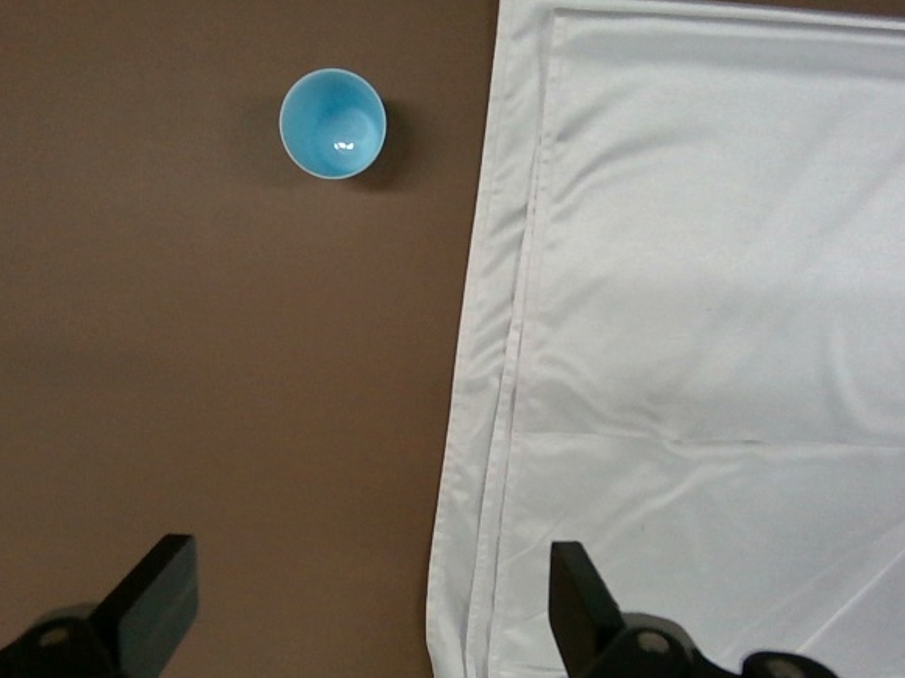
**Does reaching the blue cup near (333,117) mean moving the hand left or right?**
Hmm, left.

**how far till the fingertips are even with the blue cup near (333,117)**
Still 0.362 m.

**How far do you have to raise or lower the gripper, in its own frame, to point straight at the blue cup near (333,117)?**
You'd move 0.220 m up.

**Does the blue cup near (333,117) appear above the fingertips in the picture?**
Yes.

